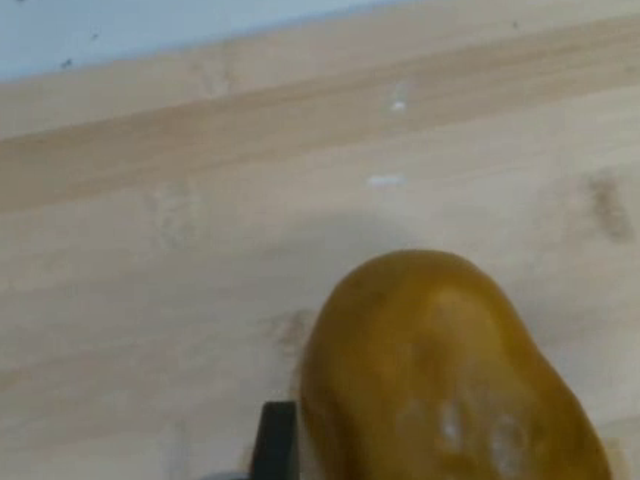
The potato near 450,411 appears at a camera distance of 19.4 cm.
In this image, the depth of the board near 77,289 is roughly 26.5 cm.
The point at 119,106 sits 28.5 cm from the camera.
